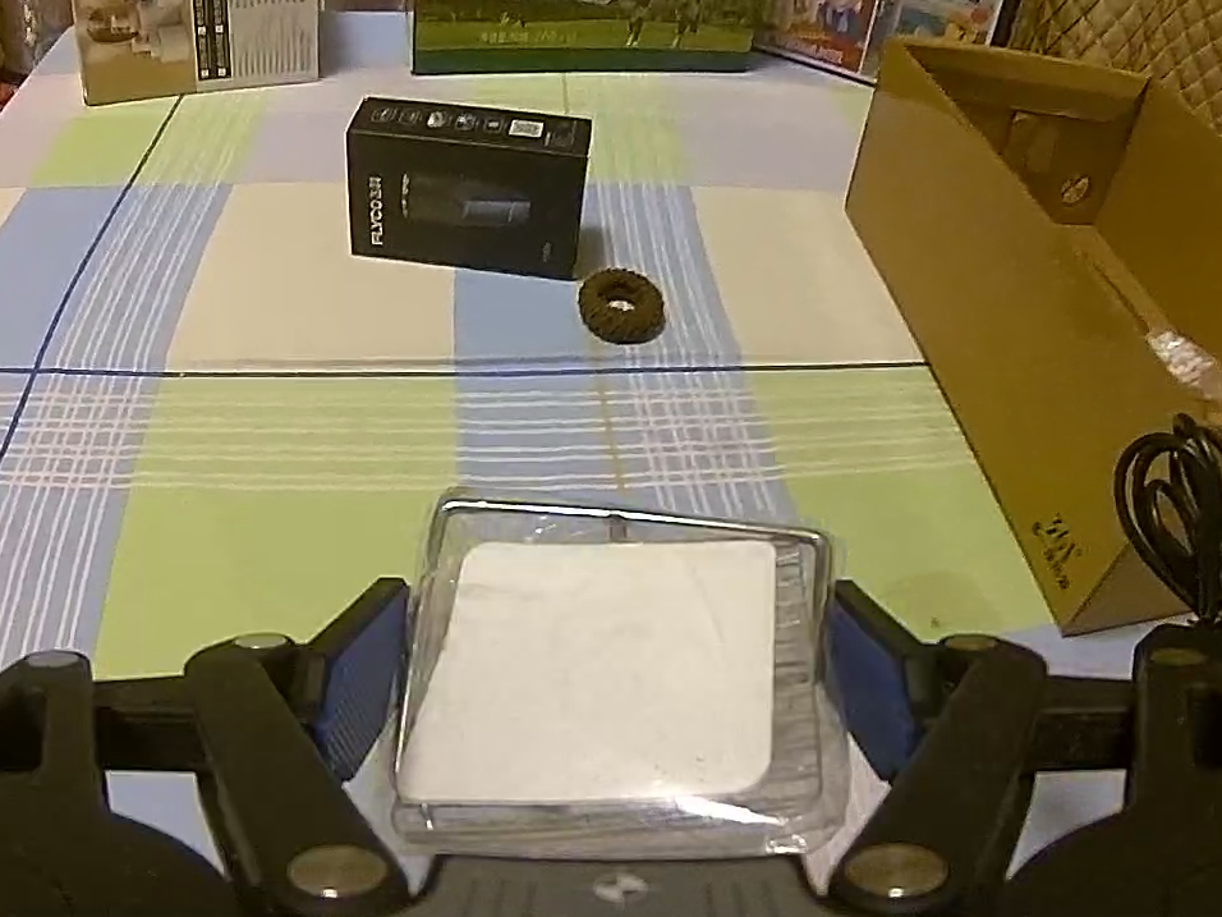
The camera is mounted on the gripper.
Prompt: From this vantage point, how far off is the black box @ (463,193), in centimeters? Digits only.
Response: 49.4

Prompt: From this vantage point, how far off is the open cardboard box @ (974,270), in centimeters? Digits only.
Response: 45.6

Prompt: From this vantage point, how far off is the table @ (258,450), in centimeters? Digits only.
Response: 40.9

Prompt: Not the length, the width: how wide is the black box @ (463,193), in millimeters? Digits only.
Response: 90

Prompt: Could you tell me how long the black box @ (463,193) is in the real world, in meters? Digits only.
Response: 0.128

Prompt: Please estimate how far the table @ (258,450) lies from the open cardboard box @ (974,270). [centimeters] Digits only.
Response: 35.5

